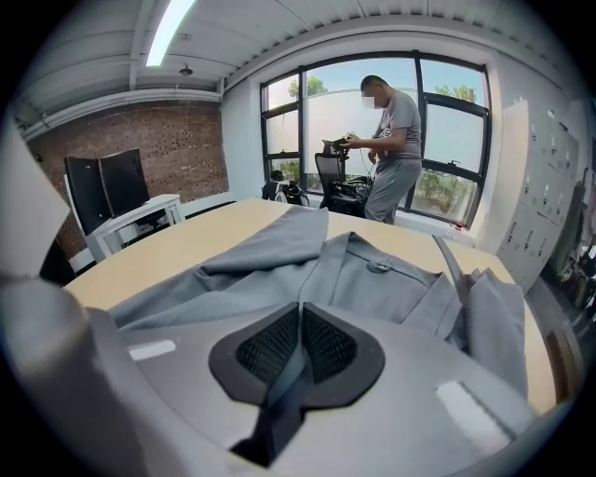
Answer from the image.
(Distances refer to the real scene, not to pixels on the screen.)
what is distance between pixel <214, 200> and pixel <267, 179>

1404 mm

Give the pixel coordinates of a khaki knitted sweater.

I don't see any khaki knitted sweater in this image.

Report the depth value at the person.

720 mm

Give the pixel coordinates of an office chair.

<334, 172>

